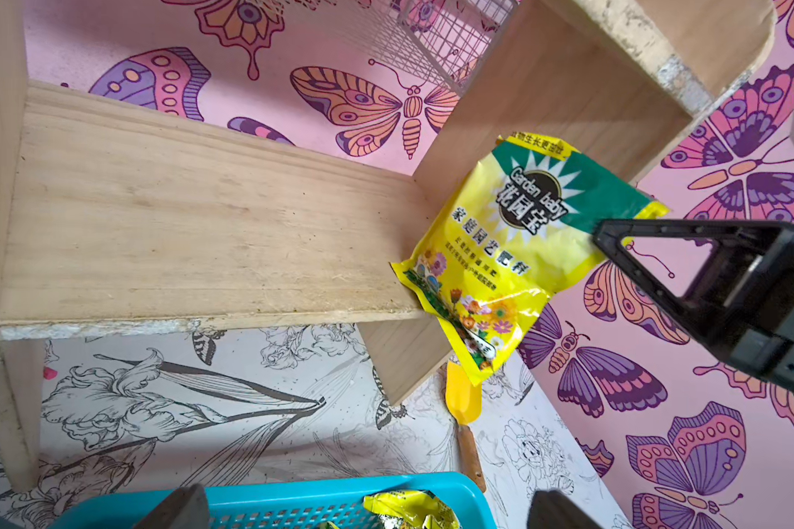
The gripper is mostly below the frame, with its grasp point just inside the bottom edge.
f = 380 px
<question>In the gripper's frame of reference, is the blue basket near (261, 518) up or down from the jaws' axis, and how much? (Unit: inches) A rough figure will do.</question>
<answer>Down 7 in</answer>
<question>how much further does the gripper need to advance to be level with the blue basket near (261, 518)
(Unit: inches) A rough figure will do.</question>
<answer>5 in</answer>
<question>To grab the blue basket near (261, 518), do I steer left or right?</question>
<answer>Left</answer>
